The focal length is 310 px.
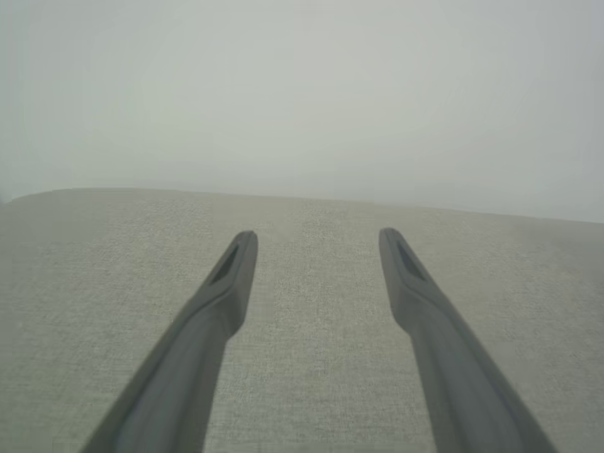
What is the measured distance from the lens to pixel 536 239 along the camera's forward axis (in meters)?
0.385

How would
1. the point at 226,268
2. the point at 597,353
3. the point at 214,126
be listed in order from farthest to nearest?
1. the point at 214,126
2. the point at 597,353
3. the point at 226,268

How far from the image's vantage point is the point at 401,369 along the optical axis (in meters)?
0.219

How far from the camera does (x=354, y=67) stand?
1.713ft

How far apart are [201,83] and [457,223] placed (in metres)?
0.484

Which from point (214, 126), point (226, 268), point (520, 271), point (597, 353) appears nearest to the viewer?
point (226, 268)

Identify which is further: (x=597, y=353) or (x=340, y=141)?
(x=340, y=141)

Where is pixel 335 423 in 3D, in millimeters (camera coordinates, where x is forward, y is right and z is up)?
(190, 21, -121)

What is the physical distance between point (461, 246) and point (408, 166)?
0.299 meters

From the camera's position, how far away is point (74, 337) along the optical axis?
23.5 centimetres

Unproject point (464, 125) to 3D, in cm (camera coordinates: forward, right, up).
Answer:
(56.6, 31.5, 19.8)

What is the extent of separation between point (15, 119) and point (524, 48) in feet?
3.108

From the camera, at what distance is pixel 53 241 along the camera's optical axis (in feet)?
1.106

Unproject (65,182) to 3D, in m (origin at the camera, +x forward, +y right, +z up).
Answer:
(0.670, -0.488, 0.092)

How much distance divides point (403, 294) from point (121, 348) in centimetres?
22.4

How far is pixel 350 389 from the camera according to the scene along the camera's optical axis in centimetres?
20.8

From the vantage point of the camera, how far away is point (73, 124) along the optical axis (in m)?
0.603

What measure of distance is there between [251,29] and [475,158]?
489 millimetres

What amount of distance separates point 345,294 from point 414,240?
0.441ft

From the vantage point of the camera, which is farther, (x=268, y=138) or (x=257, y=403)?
(x=268, y=138)

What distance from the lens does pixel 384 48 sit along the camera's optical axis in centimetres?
50.4

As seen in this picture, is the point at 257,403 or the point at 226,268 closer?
the point at 226,268

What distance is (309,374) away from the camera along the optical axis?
0.215 meters
